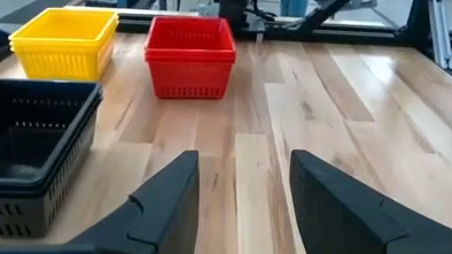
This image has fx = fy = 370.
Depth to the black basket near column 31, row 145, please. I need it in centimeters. 36.6 cm
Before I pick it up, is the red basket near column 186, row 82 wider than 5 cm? Yes
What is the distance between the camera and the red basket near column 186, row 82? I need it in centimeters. 47.5 cm
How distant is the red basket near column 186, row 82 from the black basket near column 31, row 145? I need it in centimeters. 19.4 cm
